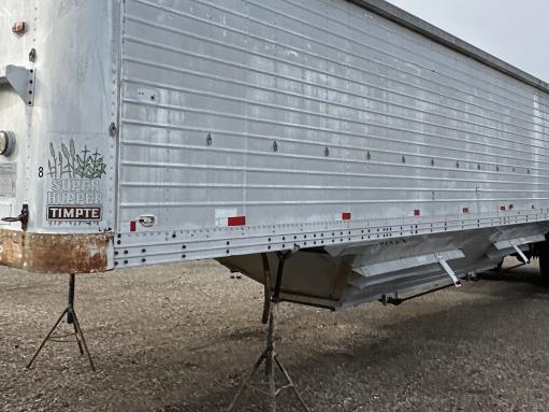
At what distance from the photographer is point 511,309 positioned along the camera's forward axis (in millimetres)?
9285

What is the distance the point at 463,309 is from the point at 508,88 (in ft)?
10.5

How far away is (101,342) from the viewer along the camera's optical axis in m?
6.48

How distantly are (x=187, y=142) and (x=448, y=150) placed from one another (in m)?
3.95

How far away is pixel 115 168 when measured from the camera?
319 cm

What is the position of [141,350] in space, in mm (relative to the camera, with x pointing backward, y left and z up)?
(-6291, 1361, -1445)

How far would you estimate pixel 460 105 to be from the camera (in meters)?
7.09

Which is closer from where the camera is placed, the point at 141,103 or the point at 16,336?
the point at 141,103

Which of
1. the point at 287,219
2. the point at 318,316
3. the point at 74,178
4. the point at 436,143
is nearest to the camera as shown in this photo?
the point at 74,178

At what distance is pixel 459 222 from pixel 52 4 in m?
5.16

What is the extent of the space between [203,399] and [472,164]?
4184mm

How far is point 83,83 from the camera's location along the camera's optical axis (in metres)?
3.06

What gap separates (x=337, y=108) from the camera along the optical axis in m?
4.99

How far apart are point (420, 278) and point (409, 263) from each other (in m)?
0.58

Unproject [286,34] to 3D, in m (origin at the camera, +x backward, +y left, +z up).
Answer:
(-4.45, -0.09, 1.27)

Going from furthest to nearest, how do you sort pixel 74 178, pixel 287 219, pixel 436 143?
1. pixel 436 143
2. pixel 287 219
3. pixel 74 178

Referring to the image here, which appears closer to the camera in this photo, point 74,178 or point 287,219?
point 74,178

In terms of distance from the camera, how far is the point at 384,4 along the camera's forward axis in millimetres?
5545

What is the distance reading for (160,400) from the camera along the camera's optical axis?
195 inches

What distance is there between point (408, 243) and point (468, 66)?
251 centimetres

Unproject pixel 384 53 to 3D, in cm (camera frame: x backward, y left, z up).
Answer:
(-565, -101, 143)

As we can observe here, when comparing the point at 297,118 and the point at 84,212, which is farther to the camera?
the point at 297,118

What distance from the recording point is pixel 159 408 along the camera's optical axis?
481 centimetres
